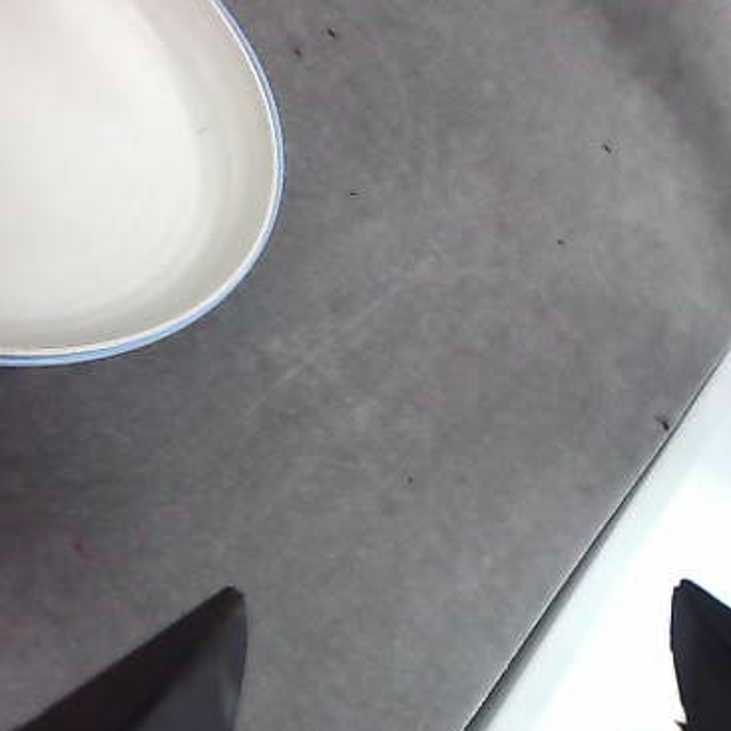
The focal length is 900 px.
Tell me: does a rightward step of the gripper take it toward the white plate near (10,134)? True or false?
false
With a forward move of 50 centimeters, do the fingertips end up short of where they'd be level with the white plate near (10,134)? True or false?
false
